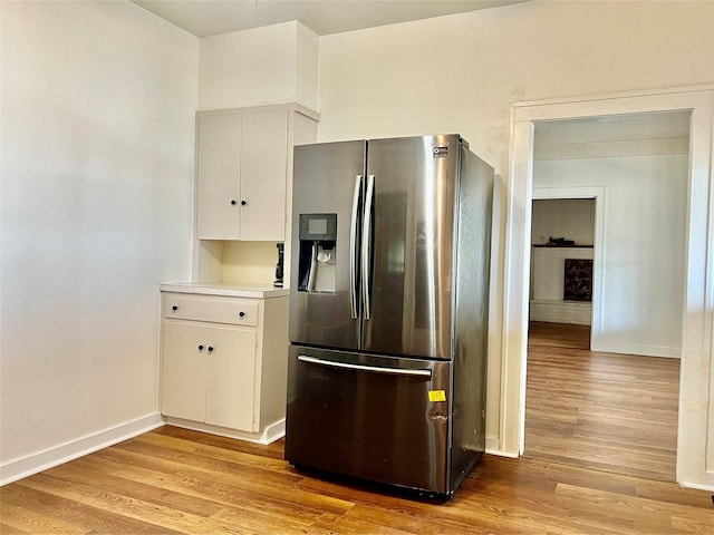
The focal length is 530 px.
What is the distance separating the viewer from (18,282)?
103 inches

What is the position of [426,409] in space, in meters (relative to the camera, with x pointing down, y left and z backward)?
(0.67, -0.33, -2.49)

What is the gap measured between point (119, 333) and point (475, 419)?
2146 mm

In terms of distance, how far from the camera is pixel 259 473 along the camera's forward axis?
9.15 feet

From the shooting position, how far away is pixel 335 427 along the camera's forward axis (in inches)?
105

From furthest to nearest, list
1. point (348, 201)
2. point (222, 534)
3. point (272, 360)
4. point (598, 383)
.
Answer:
point (598, 383) → point (272, 360) → point (348, 201) → point (222, 534)

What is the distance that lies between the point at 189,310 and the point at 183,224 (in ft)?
2.11

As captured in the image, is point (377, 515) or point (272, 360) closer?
point (377, 515)

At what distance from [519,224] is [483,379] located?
915 millimetres

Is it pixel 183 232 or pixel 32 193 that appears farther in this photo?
pixel 183 232

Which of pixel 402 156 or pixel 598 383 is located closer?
pixel 402 156

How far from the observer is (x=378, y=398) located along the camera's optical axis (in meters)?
2.57

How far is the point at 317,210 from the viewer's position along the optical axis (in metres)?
2.73

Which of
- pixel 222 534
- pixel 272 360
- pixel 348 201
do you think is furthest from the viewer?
pixel 272 360

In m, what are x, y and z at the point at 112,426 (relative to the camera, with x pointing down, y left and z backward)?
(0.95, 1.46, -3.17)

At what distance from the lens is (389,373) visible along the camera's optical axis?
2.53 meters

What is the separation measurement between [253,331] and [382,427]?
1035mm

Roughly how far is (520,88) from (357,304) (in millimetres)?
1618

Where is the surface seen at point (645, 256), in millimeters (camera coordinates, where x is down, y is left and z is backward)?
(-132, -3579, -6598)

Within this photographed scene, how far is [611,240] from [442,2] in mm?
4753

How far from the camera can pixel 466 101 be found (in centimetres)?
321

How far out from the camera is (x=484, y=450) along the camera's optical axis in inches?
124

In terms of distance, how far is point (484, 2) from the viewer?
3051 millimetres
